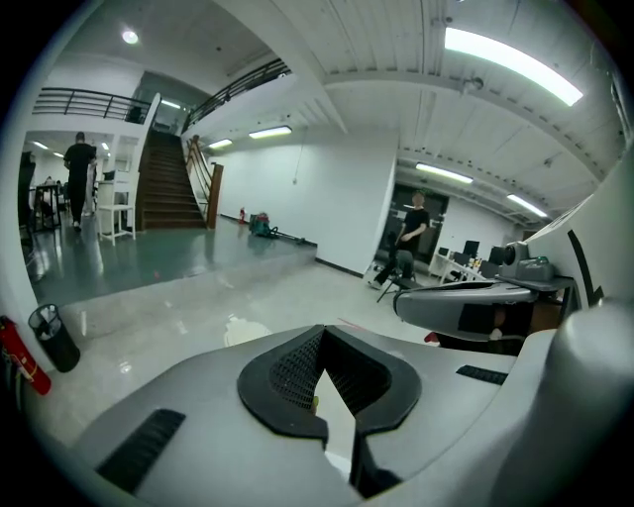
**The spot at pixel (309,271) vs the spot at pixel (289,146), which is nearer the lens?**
The spot at pixel (309,271).

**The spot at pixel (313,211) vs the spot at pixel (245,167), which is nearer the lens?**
The spot at pixel (313,211).

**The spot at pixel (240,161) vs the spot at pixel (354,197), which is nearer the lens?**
The spot at pixel (354,197).

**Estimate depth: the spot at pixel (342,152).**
2.58 m.

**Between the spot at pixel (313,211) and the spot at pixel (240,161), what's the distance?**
3.00 m.

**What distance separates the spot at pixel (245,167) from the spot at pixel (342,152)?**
2.81 m.

